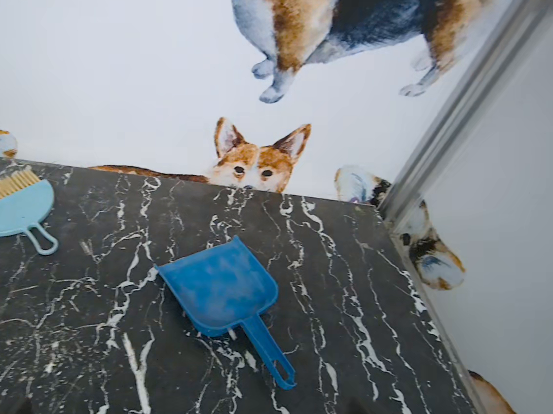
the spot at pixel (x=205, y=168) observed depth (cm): 55
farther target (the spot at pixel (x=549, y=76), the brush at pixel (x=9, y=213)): spot at pixel (x=549, y=76)
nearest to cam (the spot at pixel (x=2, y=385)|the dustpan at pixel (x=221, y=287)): spot at pixel (x=2, y=385)
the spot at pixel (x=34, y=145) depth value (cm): 47
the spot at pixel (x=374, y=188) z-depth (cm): 62
